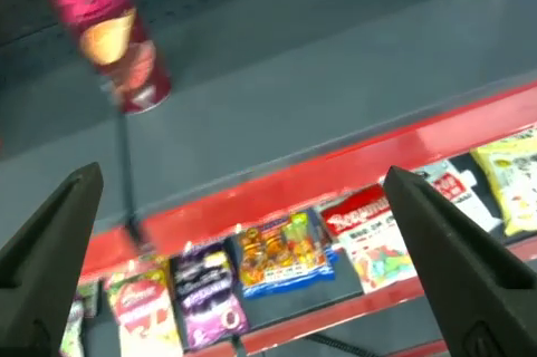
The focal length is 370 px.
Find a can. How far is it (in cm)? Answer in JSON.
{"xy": [96, 8], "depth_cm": 29.7}
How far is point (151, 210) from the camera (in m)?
0.303
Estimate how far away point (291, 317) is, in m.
0.620
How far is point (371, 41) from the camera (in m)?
0.352
